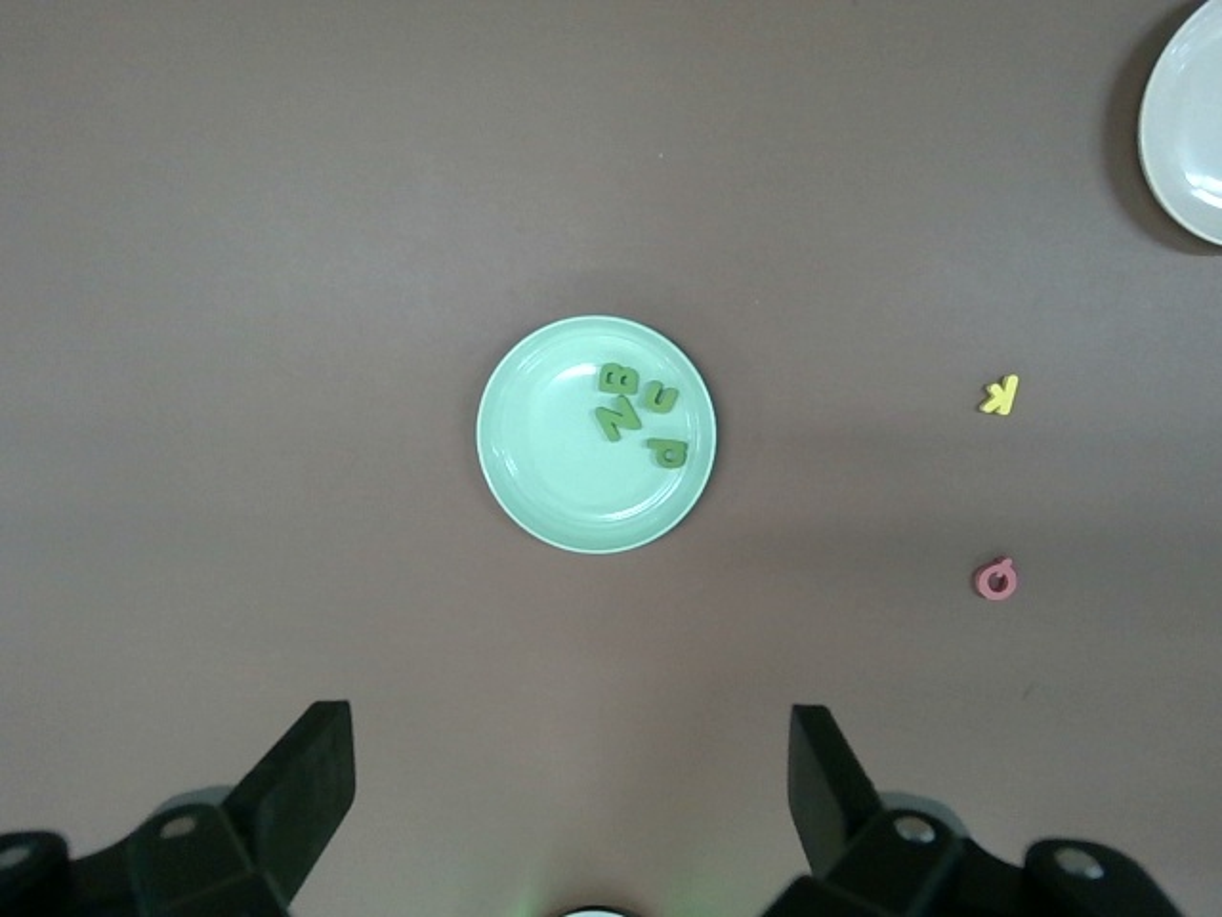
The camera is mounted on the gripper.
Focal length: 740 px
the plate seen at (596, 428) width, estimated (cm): 20
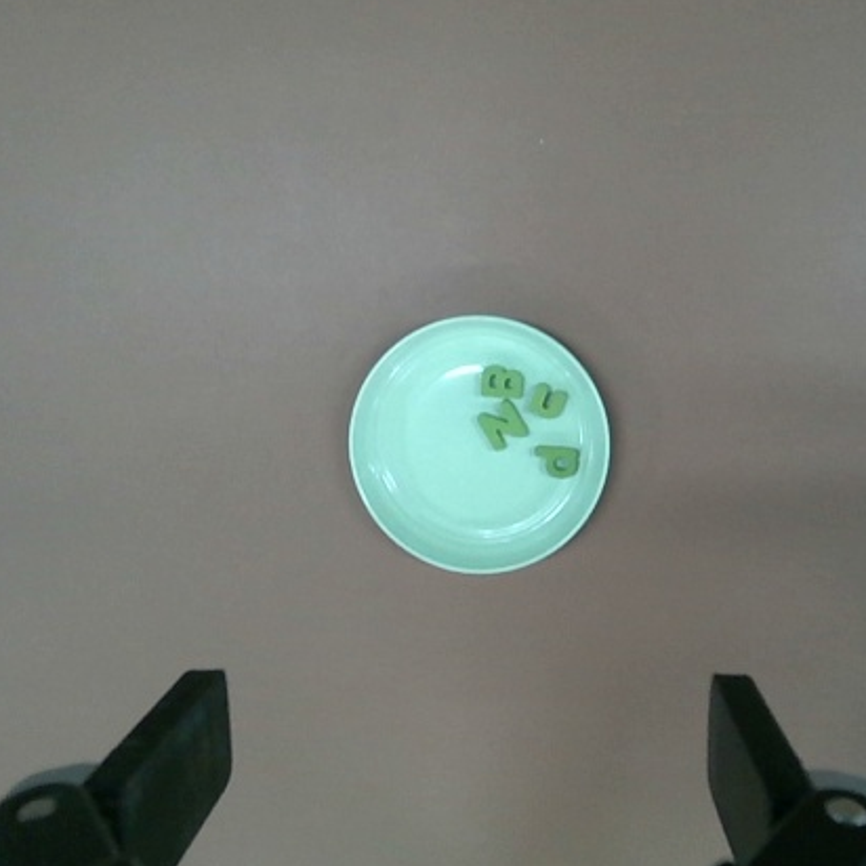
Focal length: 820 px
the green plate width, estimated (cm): 20
